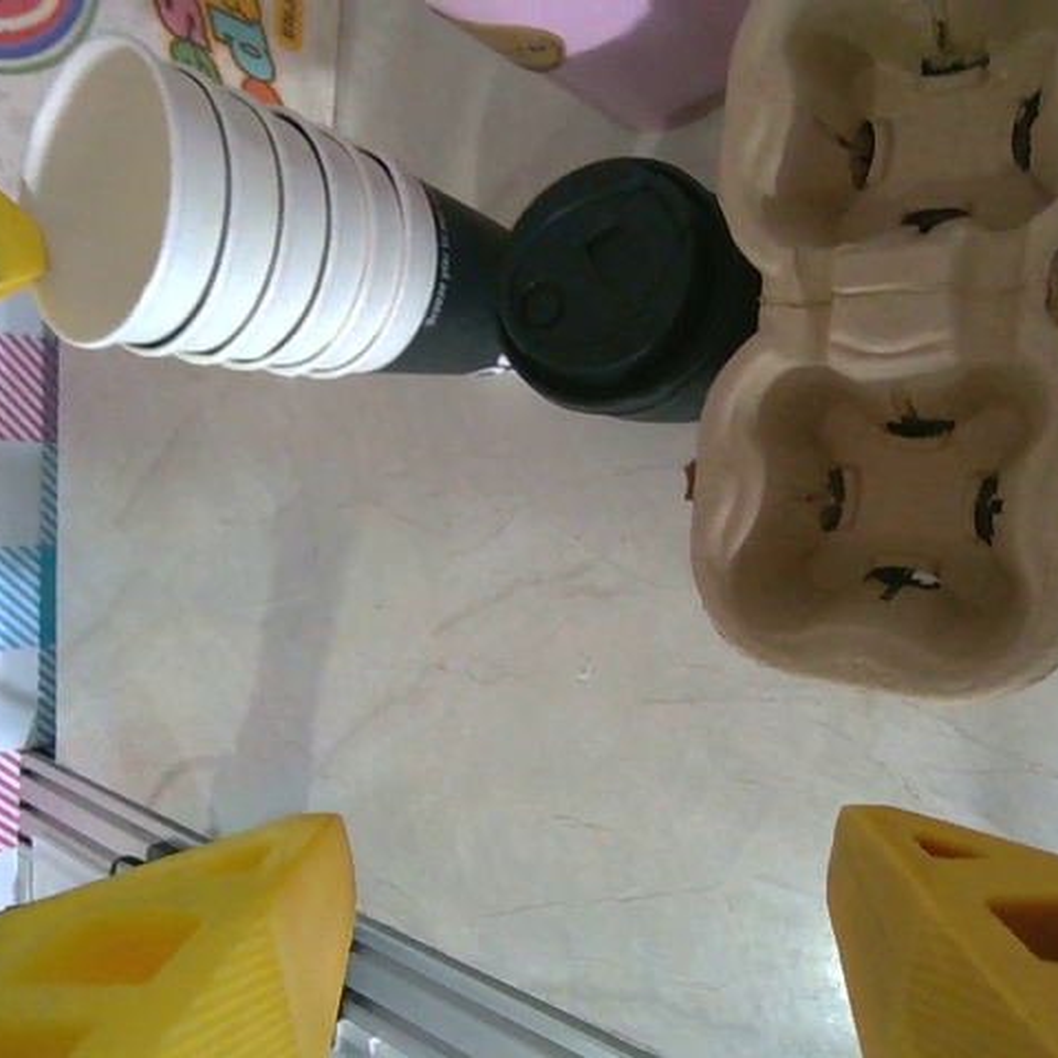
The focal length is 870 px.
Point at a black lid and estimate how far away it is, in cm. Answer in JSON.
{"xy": [631, 292], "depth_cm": 28.2}
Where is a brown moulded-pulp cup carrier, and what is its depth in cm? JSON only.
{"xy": [933, 170], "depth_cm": 26.4}
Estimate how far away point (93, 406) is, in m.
0.650
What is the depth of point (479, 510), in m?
0.428
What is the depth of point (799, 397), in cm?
26.7
